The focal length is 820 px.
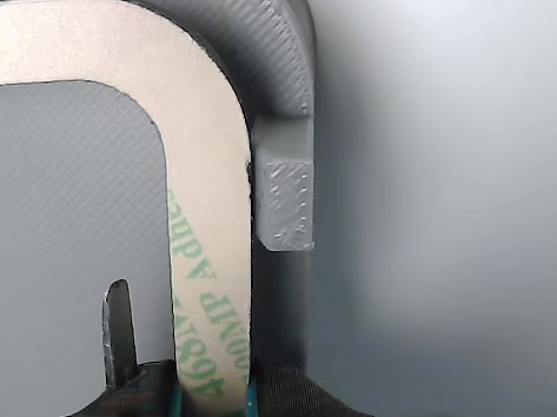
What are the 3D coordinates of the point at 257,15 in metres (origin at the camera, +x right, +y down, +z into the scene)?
(-0.003, -0.027, 0.110)

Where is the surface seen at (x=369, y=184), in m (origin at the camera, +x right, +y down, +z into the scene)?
(0.020, -0.005, 0.176)

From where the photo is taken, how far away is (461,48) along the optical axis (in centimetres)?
16.3

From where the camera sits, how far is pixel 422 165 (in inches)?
6.84

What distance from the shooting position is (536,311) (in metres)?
0.19

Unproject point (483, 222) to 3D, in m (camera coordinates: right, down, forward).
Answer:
(0.046, 0.003, 0.179)

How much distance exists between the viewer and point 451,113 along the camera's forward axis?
16.9 centimetres

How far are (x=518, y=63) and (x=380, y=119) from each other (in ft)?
0.11

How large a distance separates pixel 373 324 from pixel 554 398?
5.5 cm

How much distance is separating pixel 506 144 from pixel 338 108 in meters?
0.04

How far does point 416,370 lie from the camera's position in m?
0.20

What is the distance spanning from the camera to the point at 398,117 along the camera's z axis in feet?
0.56

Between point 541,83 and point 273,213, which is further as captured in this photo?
point 541,83

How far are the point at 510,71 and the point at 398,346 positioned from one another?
2.82 inches

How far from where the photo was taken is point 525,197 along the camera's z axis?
0.577 ft

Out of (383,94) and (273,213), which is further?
(383,94)

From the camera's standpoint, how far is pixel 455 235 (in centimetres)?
18.0

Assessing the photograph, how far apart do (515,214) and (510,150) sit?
0.02m

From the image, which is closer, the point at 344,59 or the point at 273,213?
the point at 273,213

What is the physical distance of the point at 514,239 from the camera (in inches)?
7.09
